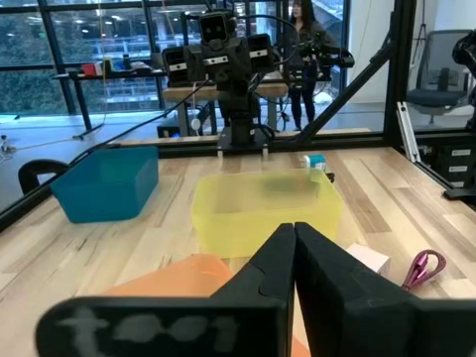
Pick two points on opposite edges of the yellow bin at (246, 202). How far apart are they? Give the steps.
Physical size ≈ 17.6 cm
Edges: (192, 218), (341, 207)
Size in pixels = √((341 - 192)² + (218 - 207)²) = 149 px
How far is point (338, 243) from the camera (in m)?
0.426
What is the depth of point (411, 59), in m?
0.724
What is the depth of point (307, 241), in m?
0.088
